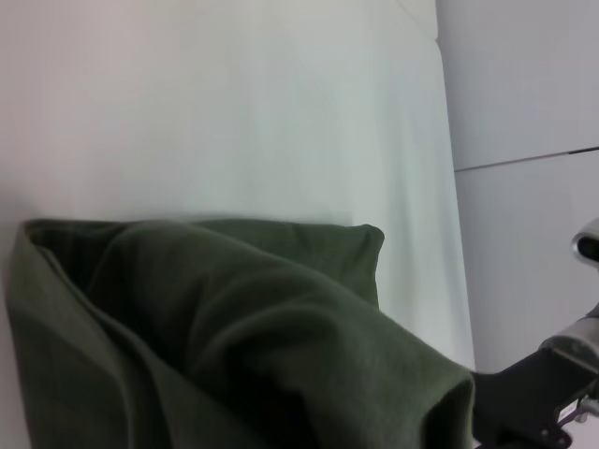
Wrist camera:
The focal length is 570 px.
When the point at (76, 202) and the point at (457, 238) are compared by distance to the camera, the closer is the point at (76, 202).
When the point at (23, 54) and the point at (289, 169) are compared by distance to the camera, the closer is the point at (23, 54).
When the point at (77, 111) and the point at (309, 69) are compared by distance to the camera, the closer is the point at (77, 111).
